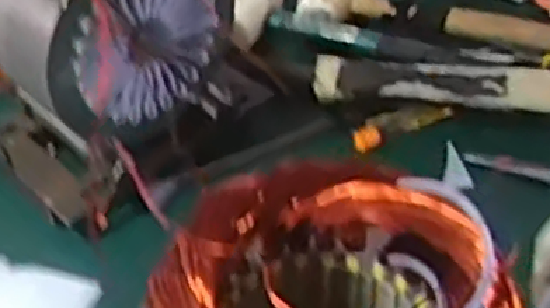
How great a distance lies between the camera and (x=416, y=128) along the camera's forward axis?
2.227 ft

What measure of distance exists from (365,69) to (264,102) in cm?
8.4

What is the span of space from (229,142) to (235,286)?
28.3cm

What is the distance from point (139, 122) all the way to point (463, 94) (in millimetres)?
247

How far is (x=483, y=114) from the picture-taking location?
656 mm

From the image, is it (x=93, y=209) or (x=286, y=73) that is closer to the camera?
(x=93, y=209)

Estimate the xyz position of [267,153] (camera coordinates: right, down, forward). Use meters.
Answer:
(-0.006, -0.001, 0.644)

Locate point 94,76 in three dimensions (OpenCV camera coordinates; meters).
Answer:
(-0.119, -0.051, 0.547)

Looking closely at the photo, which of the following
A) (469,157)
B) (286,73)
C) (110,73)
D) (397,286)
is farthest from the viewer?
(286,73)

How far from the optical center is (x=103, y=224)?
0.610 metres

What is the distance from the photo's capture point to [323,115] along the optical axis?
2.268ft

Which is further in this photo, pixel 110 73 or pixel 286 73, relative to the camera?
pixel 286 73

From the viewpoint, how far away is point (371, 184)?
0.355 meters

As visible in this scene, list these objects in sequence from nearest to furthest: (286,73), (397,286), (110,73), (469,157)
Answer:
(397,286) → (110,73) → (469,157) → (286,73)

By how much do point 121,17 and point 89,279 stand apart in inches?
7.09

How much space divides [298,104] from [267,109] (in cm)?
3.4

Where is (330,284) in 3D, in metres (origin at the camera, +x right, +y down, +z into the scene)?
(0.024, 0.058, 0.381)

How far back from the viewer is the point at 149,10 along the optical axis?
0.556 m

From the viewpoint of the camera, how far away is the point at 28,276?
0.575 meters

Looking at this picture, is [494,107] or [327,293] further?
[494,107]

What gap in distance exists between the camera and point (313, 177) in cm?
37.2

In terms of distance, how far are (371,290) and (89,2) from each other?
0.868ft

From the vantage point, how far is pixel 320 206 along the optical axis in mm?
367
